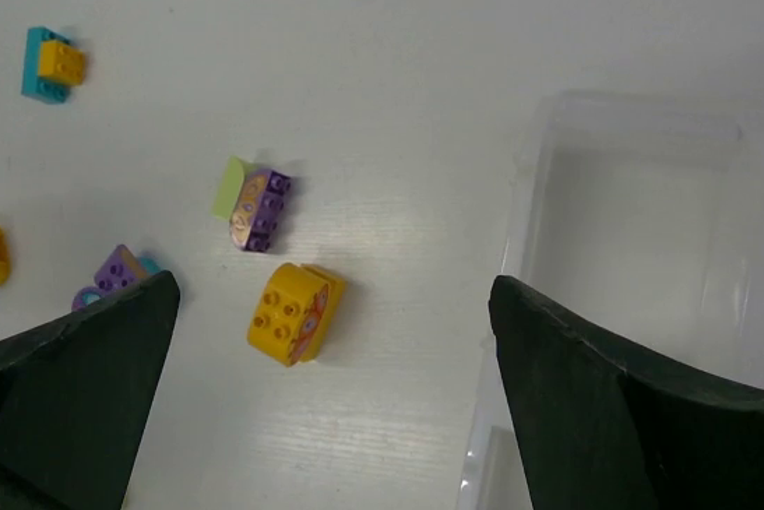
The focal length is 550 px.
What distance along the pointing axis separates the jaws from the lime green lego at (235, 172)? 20.1 centimetres
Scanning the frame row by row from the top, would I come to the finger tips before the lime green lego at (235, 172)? No
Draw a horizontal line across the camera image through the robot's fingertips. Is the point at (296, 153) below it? No
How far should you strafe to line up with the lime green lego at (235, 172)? Left by 8.1 centimetres
